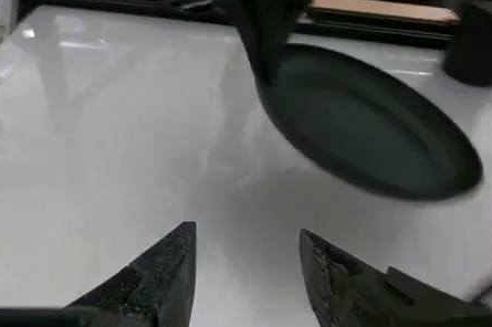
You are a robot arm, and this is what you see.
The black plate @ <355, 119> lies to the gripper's right.
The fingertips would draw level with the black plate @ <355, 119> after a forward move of 20.4 centimeters.
